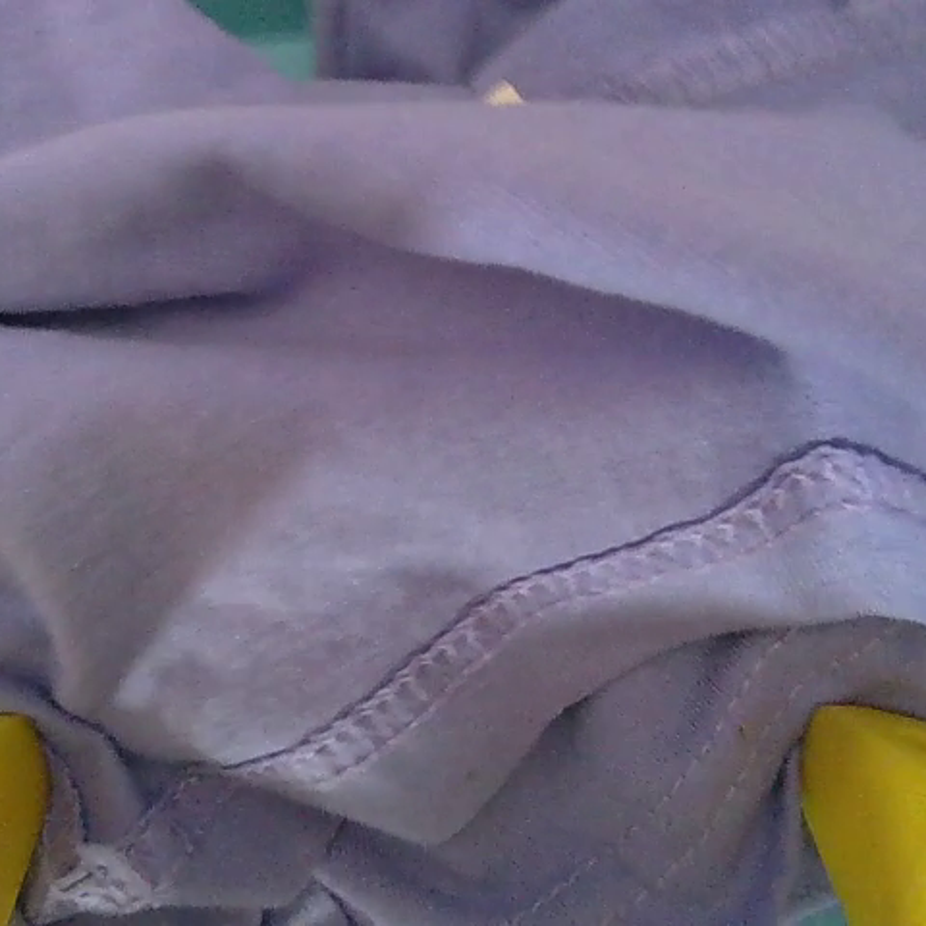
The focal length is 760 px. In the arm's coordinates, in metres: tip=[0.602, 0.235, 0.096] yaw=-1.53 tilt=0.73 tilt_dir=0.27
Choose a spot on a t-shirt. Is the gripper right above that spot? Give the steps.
T-shirt: pixel (379, 483)
Where the gripper would land: (419, 751)
Error right in the image ≈ 0.000 m
Error up in the image ≈ 0.029 m
Image right, in the arm's axes = (cos(yaw), sin(yaw)) = (cos(-1.53), sin(-1.53)) = (0.041, -0.999)
Image up, in the arm's axes = (-sin(yaw), cos(yaw)) = (0.999, 0.041)
Move = error right × image right + error up × image up = 0.000 × (0.041, -0.999) + 0.029 × (0.999, 0.041) = (0.029, 0.001) m
Target = tip + move = (0.602, 0.235) + (0.029, 0.001) = (0.631, 0.236) m
Distance to move = √(0.029² + 0.001²) = 0.029 m
Lined up (within 0.02 m)? 0.029 ≥ 0.02, so no
